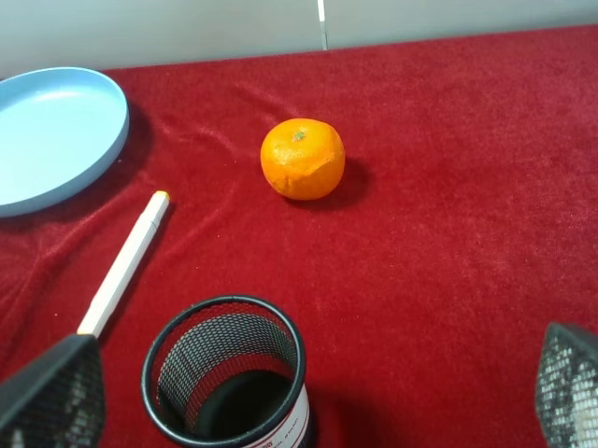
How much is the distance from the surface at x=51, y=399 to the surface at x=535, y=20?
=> Approximately 69.6 centimeters.
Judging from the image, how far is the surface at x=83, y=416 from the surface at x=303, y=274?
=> They're about 35.5 centimeters apart.
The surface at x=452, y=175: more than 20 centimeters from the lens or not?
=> yes
